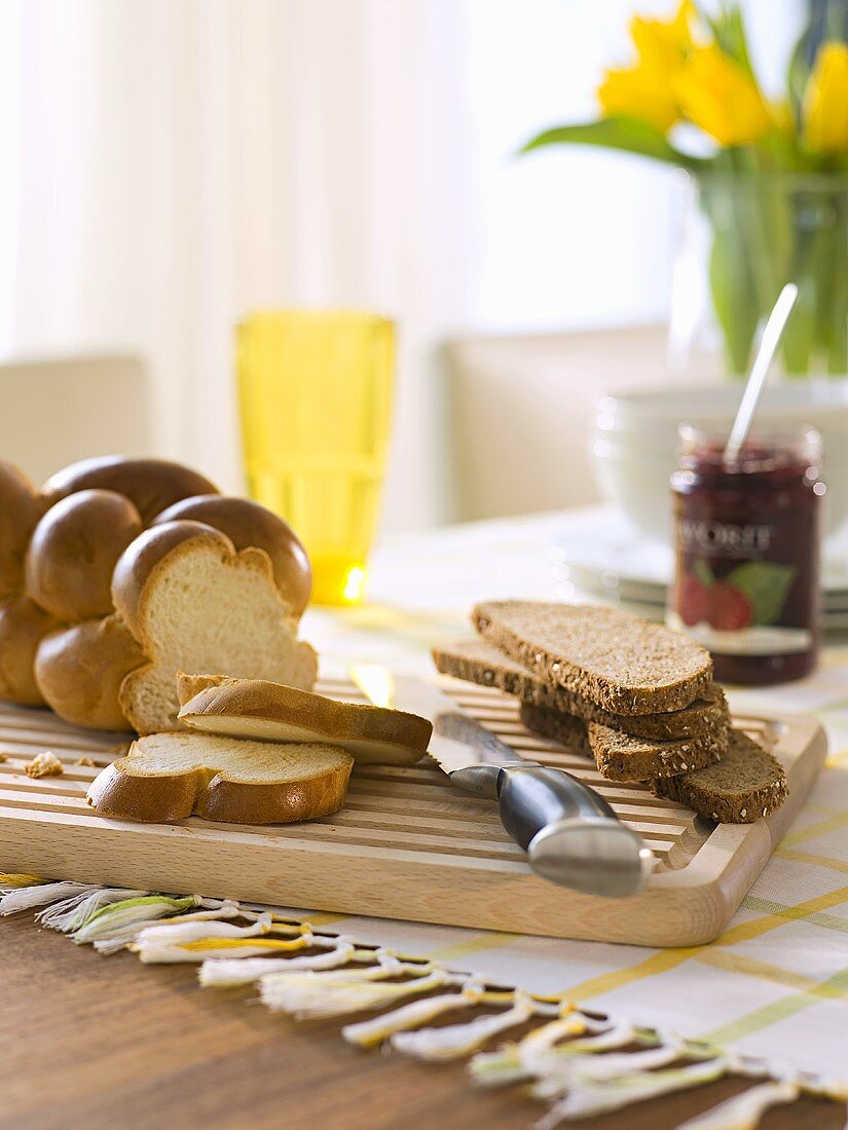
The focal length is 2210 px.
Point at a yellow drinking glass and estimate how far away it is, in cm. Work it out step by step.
Pixel: (318, 430)
Edge pixels: (304, 311), (338, 602)
Size in pixels = sqrt((338 - 304)^2 + (602 - 311)^2) = 293 px
True size: about 15.9 cm
Depth = focal length * true size / size in pixels = 2210 * 15.9 / 293 = 119.9 cm
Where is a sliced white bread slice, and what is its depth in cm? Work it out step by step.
Pixel: (221, 781)
Edge pixels: (91, 783), (347, 779)
Size in pixels = sqrt((347 - 91)^2 + (783 - 779)^2) = 256 px
True size: about 9.4 cm
Depth = focal length * true size / size in pixels = 2210 * 9.4 / 256 = 81.1 cm
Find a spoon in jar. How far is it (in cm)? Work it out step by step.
Pixel: (759, 373)
Edge pixels: (727, 465), (790, 283)
Size in pixels = sqrt((790 - 727)^2 + (465 - 283)^2) = 193 px
True size: about 9.4 cm
Depth = focal length * true size / size in pixels = 2210 * 9.4 / 193 = 107.6 cm
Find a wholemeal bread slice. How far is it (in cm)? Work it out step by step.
Pixel: (574, 703)
Edge pixels: (433, 657), (725, 732)
Size in pixels = sqrt((725 - 433)^2 + (732 - 657)^2) = 301 px
True size: about 12.2 cm
Depth = focal length * true size / size in pixels = 2210 * 12.2 / 301 = 89.6 cm
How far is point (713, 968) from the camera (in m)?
0.748
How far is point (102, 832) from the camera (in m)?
0.806
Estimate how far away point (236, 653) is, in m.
0.934
